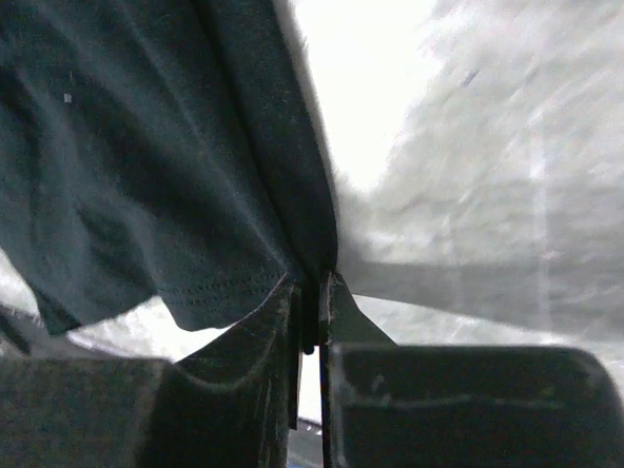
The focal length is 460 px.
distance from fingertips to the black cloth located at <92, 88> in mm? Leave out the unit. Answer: 96
